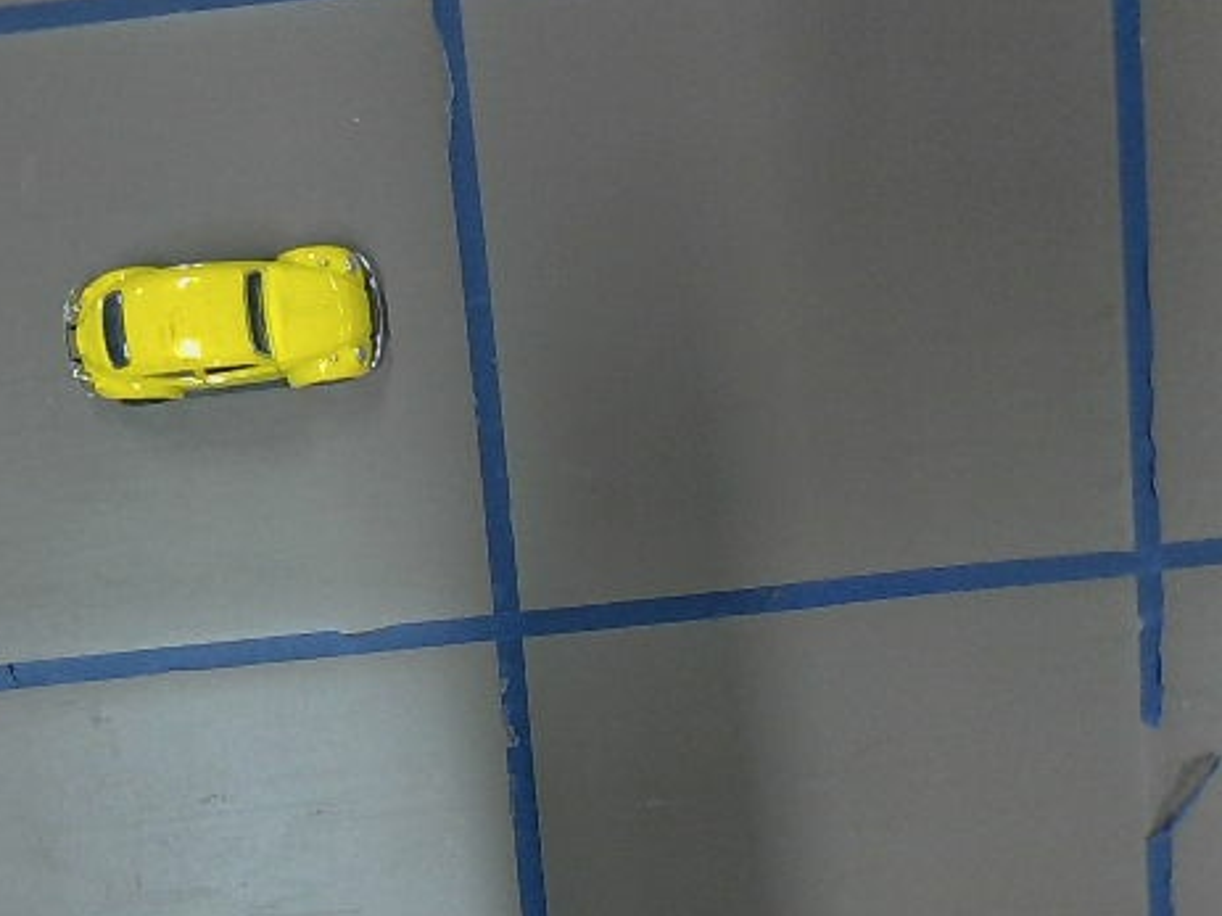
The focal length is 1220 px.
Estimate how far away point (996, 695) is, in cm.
46.5
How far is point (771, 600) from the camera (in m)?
0.462
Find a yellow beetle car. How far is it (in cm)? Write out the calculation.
Pixel: (154, 333)
Opposite edges: (66, 342), (384, 307)
Apparent span = √((384 - 66)² + (342 - 307)²) = 320 px
Actual span ≈ 11.5 cm
Distance from the camera = focal length · actual span / apparent span = 1220 · 11.5 / 320 = 43.8 cm
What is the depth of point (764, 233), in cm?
44.8
